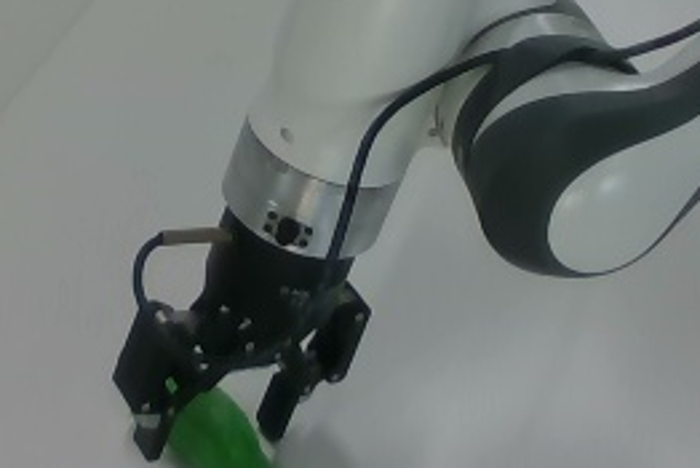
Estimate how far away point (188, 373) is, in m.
0.885
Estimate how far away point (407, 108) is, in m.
0.777
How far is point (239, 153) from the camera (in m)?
0.826
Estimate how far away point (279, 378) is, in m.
0.952
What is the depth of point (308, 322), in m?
0.856
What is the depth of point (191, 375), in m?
0.883
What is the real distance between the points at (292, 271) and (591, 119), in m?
0.187
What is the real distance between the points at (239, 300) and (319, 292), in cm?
4.2
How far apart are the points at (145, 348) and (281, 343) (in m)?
0.077
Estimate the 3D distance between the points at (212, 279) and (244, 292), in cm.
2.4
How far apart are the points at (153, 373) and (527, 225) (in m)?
0.233
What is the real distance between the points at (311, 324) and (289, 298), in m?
0.027
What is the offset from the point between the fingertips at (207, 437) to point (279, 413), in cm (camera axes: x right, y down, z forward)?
4.2, -1.2, 0.9
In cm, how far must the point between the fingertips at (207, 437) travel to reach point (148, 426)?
5.8
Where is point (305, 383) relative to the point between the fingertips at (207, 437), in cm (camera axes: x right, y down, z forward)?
5.7, -3.2, -0.8
